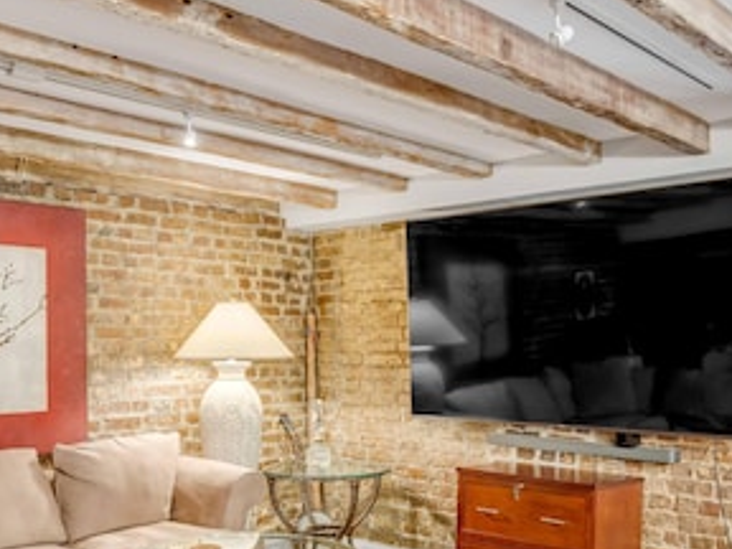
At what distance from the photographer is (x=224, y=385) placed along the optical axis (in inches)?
192

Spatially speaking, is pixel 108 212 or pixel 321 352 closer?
pixel 108 212

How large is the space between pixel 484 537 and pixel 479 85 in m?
2.13

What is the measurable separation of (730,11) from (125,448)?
318 centimetres

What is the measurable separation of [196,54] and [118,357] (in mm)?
2264

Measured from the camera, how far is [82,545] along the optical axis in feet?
12.8

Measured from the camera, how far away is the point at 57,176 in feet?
15.2

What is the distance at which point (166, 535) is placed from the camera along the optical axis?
4004 millimetres

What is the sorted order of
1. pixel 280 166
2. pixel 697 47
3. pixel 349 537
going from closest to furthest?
pixel 697 47
pixel 280 166
pixel 349 537

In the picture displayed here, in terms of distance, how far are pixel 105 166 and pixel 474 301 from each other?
1.98 meters

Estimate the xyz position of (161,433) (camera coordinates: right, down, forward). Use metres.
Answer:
(-1.13, 0.89, 4.96)

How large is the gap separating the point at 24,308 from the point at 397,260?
210 cm

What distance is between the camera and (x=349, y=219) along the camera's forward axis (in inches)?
215

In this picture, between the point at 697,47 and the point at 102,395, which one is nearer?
the point at 697,47

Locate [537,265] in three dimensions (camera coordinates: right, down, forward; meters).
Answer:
(0.86, -0.04, 4.55)

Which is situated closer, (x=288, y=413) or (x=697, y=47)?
(x=697, y=47)

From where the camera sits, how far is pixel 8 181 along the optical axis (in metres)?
4.52

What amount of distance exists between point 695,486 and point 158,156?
3.00 metres

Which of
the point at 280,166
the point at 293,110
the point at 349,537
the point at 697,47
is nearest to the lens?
the point at 697,47

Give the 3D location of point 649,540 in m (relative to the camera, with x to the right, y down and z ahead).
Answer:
(1.34, 1.26, 4.15)

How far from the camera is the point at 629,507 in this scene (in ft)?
13.3

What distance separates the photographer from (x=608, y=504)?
3933mm

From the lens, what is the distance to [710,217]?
12.9 feet
